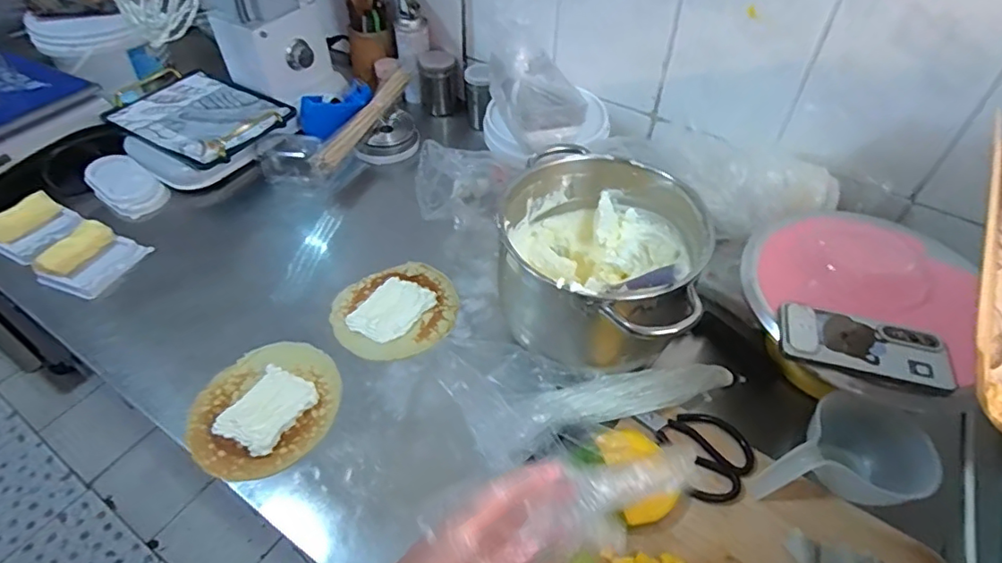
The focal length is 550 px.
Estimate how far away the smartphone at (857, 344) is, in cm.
58.1
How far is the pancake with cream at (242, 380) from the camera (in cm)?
68.6
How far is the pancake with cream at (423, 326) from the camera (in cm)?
78.9
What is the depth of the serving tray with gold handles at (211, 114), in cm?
104.0
